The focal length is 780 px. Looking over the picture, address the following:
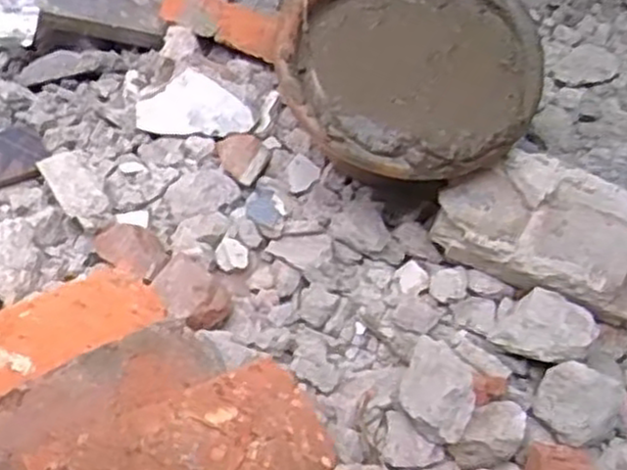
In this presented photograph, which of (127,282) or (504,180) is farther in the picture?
(504,180)

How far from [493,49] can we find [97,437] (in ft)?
1.712

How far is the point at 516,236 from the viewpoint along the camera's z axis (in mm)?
715

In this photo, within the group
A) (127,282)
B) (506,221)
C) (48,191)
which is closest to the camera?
(127,282)

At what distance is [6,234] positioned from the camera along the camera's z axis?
782 millimetres

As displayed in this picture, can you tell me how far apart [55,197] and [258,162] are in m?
0.221

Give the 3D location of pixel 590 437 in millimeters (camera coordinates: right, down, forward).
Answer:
(231, 169, 659)

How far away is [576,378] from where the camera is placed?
662mm

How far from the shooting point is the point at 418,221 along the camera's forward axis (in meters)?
0.806

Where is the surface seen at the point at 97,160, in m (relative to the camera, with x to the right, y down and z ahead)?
(-0.241, -0.084, 0.857)

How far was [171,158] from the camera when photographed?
2.843 ft

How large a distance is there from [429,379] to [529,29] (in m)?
0.337

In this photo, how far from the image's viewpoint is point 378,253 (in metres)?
0.791

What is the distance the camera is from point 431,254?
788mm

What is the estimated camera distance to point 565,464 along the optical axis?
2.124ft

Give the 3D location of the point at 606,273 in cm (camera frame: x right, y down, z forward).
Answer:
(26.3, 3.5, 70.8)

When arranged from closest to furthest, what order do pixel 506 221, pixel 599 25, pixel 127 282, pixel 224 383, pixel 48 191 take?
pixel 224 383 → pixel 127 282 → pixel 506 221 → pixel 48 191 → pixel 599 25

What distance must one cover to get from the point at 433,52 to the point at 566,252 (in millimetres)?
226

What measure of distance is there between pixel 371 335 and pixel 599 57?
19.16 inches

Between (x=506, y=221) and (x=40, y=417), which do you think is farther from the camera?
(x=506, y=221)

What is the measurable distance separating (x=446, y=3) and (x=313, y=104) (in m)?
0.186

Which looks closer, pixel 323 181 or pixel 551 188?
pixel 551 188

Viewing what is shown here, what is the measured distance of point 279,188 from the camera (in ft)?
2.794
